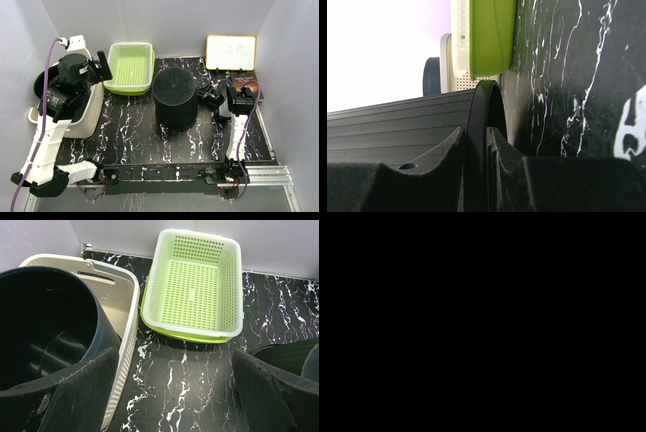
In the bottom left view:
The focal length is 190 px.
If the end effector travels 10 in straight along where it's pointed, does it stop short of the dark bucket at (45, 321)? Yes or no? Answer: No
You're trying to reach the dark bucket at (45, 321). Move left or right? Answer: left
